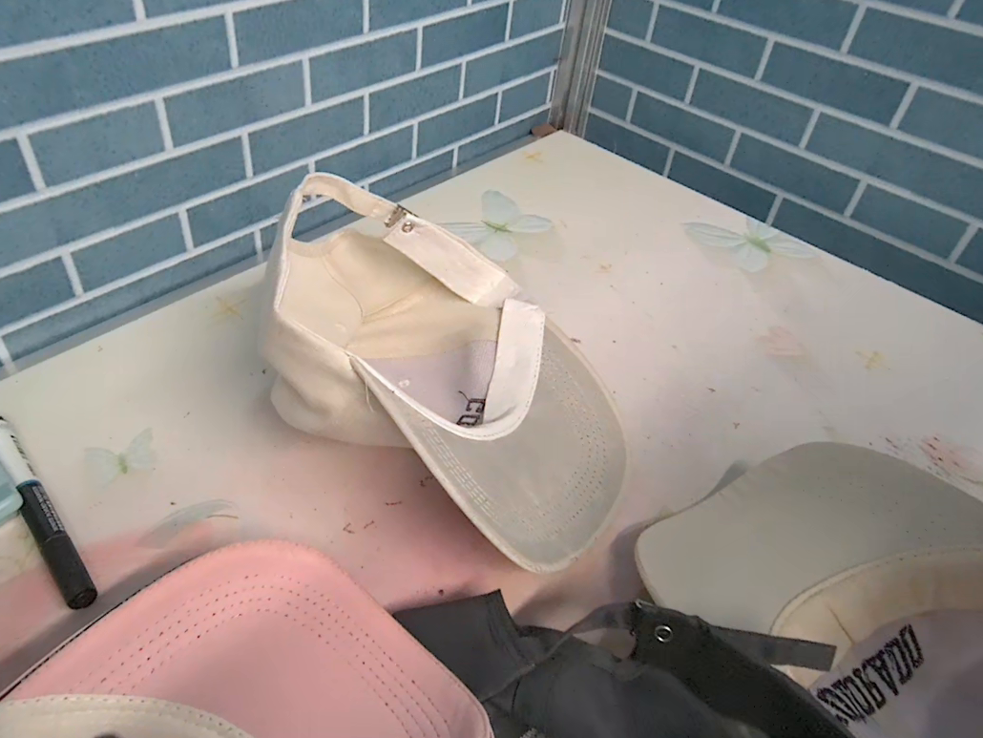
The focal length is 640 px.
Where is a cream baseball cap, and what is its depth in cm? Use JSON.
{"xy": [413, 349], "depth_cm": 45.8}
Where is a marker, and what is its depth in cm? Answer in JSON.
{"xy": [63, 560], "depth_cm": 33.1}
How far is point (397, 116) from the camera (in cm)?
62.1
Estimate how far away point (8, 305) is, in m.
0.445
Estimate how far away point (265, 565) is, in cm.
29.2
